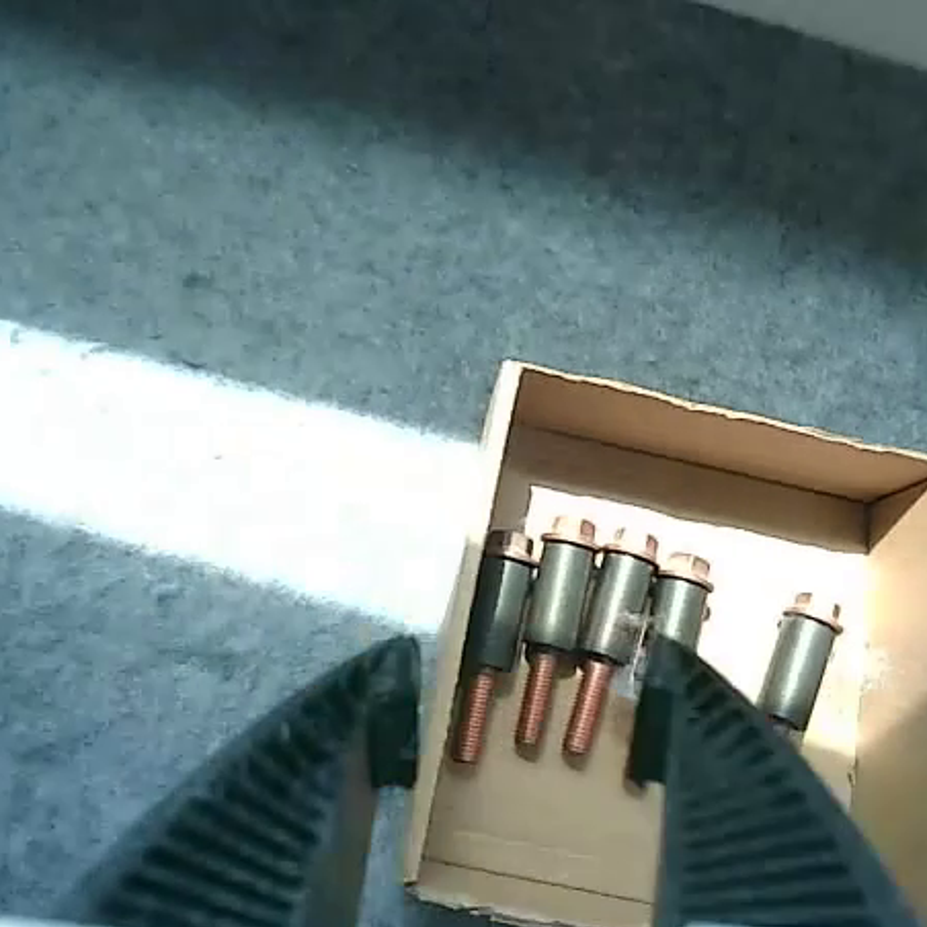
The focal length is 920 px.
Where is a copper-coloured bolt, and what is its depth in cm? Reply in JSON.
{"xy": [589, 698], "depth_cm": 29.5}
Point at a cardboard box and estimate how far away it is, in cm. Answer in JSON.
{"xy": [544, 841], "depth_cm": 29.3}
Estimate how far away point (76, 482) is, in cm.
30.2
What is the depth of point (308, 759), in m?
0.10
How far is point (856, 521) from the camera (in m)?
0.33
